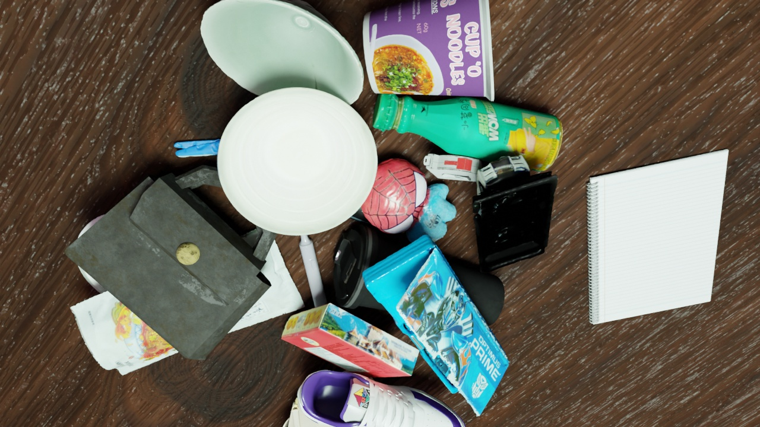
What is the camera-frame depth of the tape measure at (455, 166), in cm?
64.4
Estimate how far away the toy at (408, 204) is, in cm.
67.1
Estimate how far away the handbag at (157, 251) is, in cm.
64.6
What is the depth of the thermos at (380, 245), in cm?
71.3
